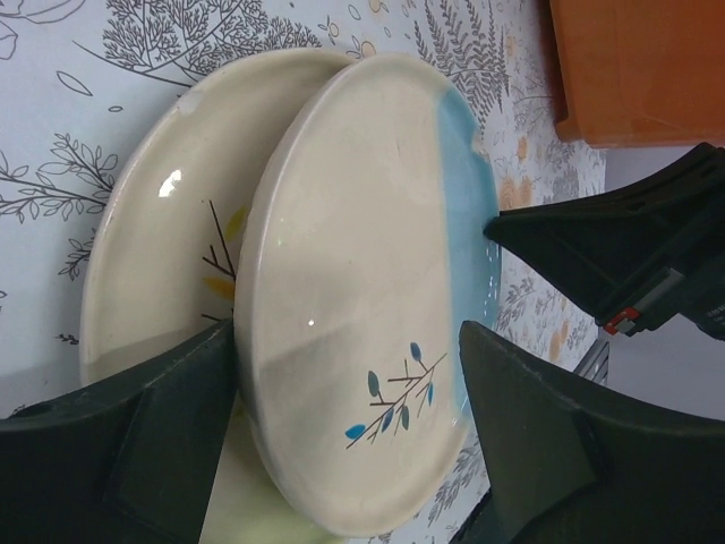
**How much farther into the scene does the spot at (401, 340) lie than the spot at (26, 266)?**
10.2 centimetres.

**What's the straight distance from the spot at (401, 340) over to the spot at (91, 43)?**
16.4 centimetres.

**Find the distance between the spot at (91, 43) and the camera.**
11.9 centimetres.

